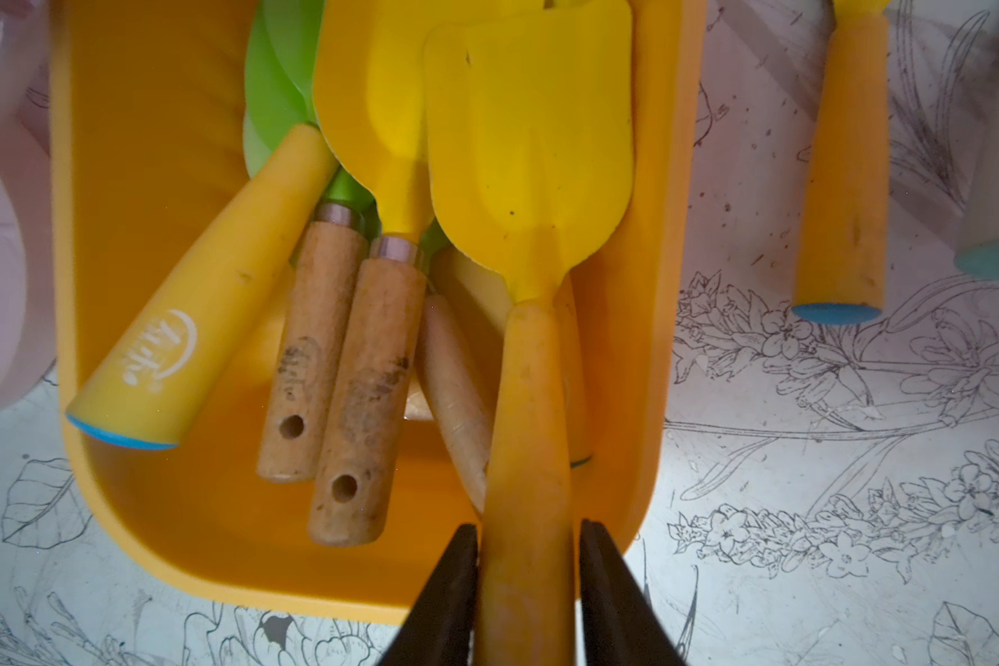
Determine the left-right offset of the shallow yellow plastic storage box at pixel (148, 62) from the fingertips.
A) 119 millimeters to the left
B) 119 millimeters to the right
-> A)
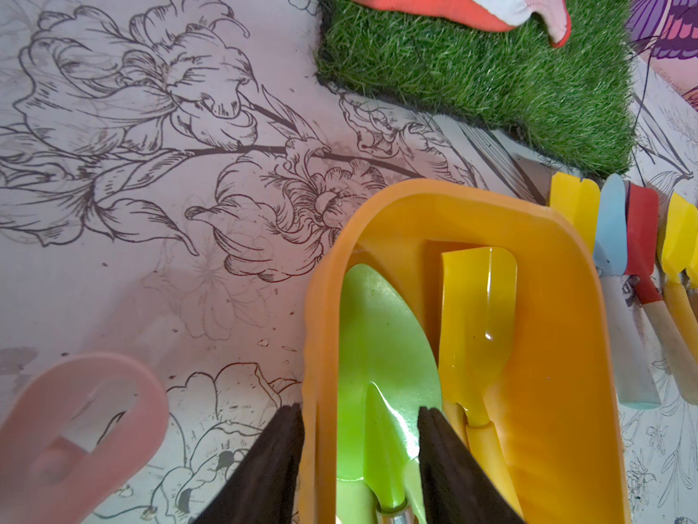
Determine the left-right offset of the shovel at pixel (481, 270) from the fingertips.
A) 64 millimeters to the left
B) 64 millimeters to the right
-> B)
